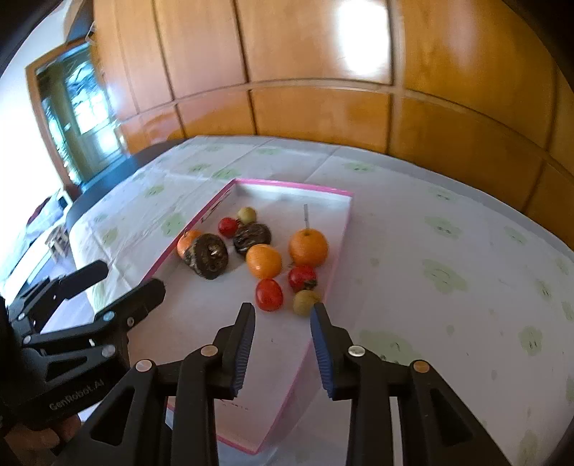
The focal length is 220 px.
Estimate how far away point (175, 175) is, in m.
0.46
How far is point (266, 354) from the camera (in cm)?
17.6
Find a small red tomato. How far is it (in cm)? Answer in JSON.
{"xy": [268, 291], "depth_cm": 19.4}
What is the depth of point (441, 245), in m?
0.24
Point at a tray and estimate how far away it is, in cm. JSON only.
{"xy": [198, 306], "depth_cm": 21.5}
